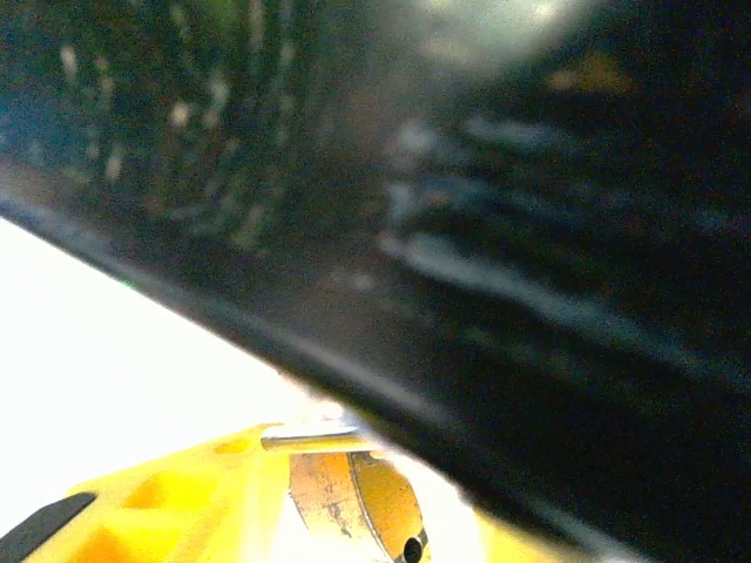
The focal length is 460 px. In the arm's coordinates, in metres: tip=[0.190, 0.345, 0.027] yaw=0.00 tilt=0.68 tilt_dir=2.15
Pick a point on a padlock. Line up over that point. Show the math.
Padlock: at (352, 493)
Spot straight below the gripper: (379, 446)
Error right in the image ≈ -0.004 m
Error up in the image ≈ -0.009 m
Image right, in the arm's axes = (cos(yaw), sin(yaw)) = (cos(0.00), sin(0.00)) = (1.000, 0.000)
Image up, in the arm's axes = (-sin(yaw), cos(yaw)) = (0.000, 1.000)
Move = error right × image right + error up × image up = -0.004 × (1.000, 0.000) + (-0.009) × (0.000, 1.000) = (-0.004, -0.009) m
Target = tip + move = (0.190, 0.345) + (-0.004, -0.009) = (0.186, 0.336) m
Distance to move = √((-0.004)² + (-0.009)²) = 0.010 m
Already lined up (within 0.02 m)? 0.010 < 0.02, so yes
